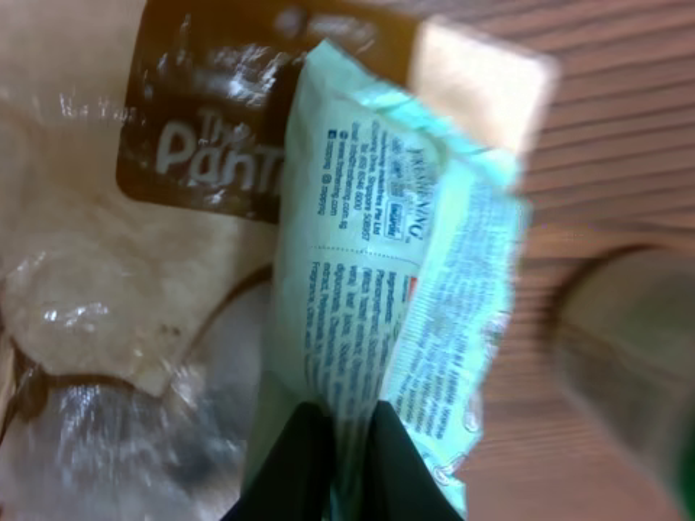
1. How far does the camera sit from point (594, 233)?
About 6.6 in
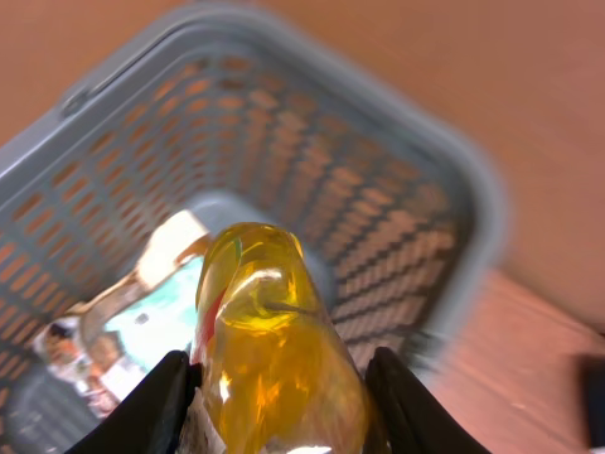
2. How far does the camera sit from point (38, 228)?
About 11.8 in
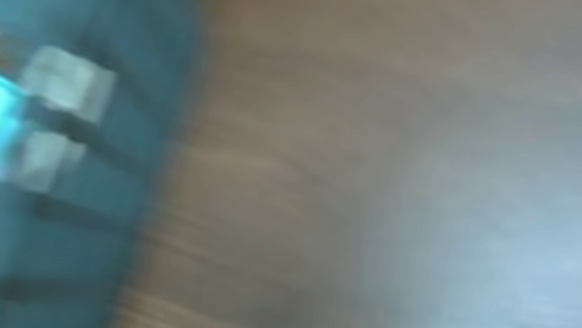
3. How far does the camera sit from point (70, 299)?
About 14.1 in
